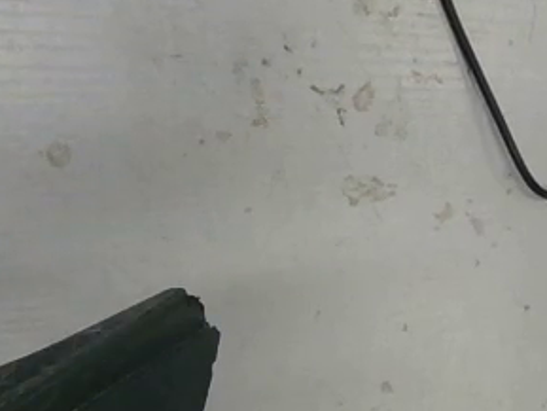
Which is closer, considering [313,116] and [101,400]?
[101,400]

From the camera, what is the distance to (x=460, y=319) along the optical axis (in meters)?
0.315

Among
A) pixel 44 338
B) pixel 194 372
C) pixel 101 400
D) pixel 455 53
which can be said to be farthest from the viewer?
pixel 455 53

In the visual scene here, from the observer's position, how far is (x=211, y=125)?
26.7 cm

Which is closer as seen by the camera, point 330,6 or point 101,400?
point 101,400

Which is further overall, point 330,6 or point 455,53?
point 455,53

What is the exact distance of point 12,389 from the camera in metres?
0.105

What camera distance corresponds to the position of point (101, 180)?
0.839 ft

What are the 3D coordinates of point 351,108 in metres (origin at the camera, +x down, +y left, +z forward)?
(-0.033, -0.028, 0.286)

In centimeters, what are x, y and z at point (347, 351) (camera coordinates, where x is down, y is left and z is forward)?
(5.2, -2.7, 29.5)

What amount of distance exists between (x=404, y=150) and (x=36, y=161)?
0.121m

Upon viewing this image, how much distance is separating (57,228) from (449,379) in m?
0.155

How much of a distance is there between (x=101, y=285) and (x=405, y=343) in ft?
0.368

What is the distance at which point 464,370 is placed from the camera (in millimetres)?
317

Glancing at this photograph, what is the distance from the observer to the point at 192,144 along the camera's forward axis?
10.45 inches

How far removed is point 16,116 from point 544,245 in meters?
0.202

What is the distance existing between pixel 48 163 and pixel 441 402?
16.7 cm

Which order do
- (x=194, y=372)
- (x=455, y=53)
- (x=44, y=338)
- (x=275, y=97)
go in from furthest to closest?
(x=455, y=53), (x=275, y=97), (x=44, y=338), (x=194, y=372)

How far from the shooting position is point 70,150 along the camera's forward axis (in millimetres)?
251

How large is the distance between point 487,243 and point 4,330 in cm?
17.1

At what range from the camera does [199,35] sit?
0.862ft

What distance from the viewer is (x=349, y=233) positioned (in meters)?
0.291

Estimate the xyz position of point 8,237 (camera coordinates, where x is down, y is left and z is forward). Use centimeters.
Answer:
(0.9, 7.0, 24.7)
